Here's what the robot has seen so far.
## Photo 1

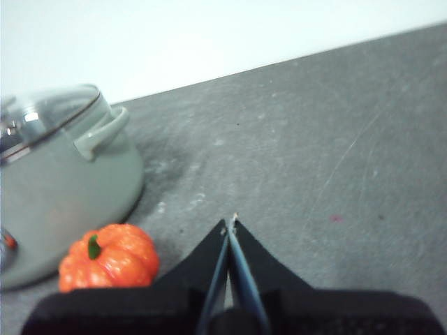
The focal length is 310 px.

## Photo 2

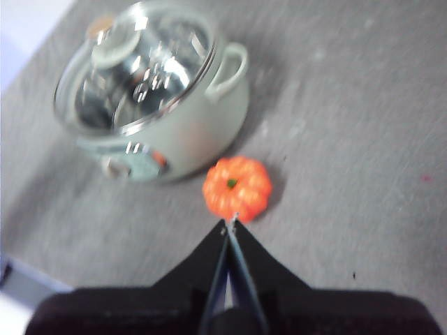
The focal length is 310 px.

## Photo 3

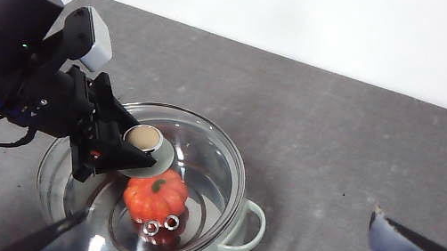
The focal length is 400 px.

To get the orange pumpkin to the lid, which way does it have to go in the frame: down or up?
up
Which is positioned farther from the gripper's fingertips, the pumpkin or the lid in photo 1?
the lid
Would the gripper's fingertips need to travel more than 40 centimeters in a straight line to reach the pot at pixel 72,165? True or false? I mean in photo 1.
false
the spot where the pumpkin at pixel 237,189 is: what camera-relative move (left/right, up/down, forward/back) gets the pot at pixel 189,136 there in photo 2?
right 5.7 centimeters, down 6.2 centimeters and back 1.6 centimeters
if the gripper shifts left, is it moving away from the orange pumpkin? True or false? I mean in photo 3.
false
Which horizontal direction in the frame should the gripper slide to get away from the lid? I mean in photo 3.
right
